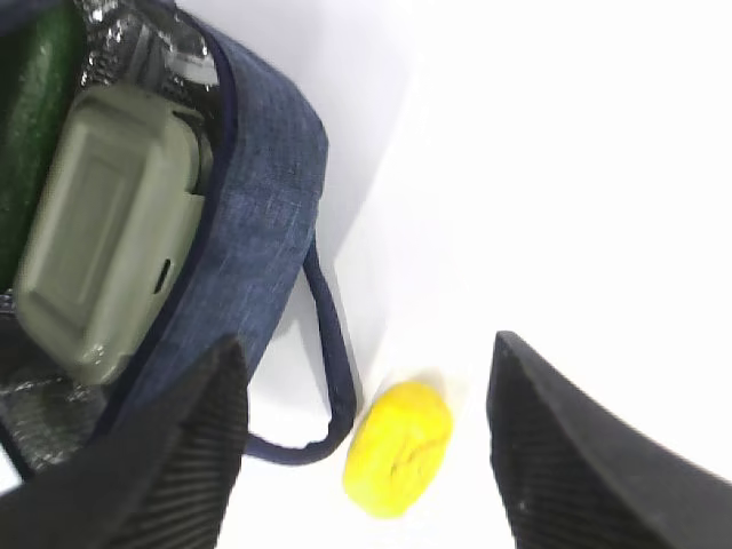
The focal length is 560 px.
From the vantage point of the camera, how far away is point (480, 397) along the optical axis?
10.01 inches

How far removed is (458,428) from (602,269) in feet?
0.325

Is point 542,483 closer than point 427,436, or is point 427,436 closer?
point 542,483

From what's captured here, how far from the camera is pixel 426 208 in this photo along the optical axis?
0.894 feet

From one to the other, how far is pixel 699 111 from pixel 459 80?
10.1 centimetres

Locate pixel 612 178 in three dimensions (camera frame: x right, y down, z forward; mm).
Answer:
(94, -29, 218)

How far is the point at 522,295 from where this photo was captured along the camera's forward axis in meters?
0.242

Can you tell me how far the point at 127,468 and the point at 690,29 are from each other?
0.222 meters

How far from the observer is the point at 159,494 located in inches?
2.95

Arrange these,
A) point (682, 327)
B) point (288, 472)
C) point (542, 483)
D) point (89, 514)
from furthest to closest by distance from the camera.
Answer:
point (288, 472), point (682, 327), point (542, 483), point (89, 514)

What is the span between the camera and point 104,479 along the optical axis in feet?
0.230

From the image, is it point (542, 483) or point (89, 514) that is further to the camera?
point (542, 483)

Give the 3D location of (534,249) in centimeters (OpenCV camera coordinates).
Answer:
(7.0, -0.2, 23.8)

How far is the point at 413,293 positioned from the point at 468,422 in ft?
0.215

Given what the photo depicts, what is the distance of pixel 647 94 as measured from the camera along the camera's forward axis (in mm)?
211

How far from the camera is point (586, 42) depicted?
22.6 centimetres

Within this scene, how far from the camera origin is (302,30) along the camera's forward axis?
1.069ft
